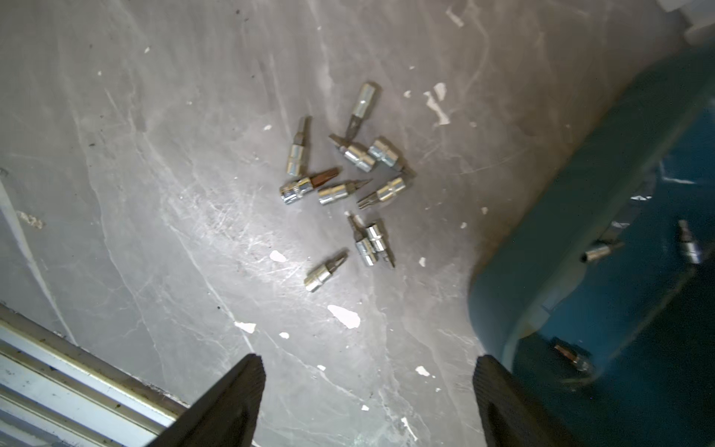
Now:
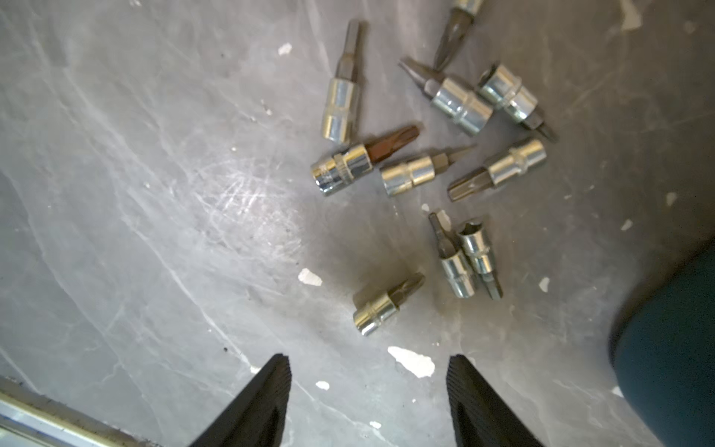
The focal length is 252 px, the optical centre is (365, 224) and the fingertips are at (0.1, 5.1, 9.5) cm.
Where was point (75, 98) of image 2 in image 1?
[146, 148]
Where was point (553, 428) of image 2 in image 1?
[444, 368]
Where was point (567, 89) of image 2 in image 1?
[418, 151]
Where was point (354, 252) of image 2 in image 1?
[305, 240]
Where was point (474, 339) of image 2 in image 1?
[384, 300]
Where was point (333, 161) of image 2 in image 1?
[291, 186]
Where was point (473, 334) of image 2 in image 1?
[383, 295]
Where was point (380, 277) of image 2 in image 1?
[321, 256]
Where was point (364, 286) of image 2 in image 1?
[311, 262]
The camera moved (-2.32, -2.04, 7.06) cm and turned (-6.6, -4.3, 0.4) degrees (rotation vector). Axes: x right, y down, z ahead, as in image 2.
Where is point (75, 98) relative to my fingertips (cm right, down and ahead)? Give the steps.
In image 1: (146, 148)
Lens distortion: small
Corrected for the turn = (146, 148) rotated by (6.6, 4.3, -0.4) degrees = (169, 122)
Parallax in x = 169 − 75 = 94 px
Pixels from centre = 169 − 365 = -196 px
Depth = (focal length × move right − pixels from centre × move ahead) / parallax = (252 × (-2.32) − (-196) × 7.06) / 94 = (-584.64 − (-1383.76)) / 94 = 799.12 / 94 = 8.5 cm
Right of the camera ≈ -9.8 cm
Down from the camera ≈ -3.9 cm
From the fingertips = (right, down, depth) − fingertips = (-9.8, -3.9, 8.5) − (0.1, 5.1, 9.5) = (-9.9, -9.0, -1.0) cm
Between the fingers? no
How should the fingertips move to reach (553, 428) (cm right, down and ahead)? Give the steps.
In image 1: (444, 368)
Lens distortion: small
Corrected for the turn = (444, 368) rotated by (6.6, 4.3, -0.4) degrees = (461, 334)
Parallax in y = 334 − 428 = -94 px
Pixels from centre = 334 − 224 = 110 px
Depth = (focal length × move down − pixels from centre × move ahead) / parallax = (252 × (-2.04) − 110 × 7.06) / (-94) = (-514.08 − 776.6) / (-94) = -1290.68 / (-94) = 13.7 cm
Right of the camera ≈ 10.3 cm
Down from the camera ≈ 10.4 cm
From the fingertips = (right, down, depth) − fingertips = (10.3, 10.4, 13.7) − (0.1, 5.1, 9.5) = (10.2, 5.3, 4.2) cm
Between the fingers? no
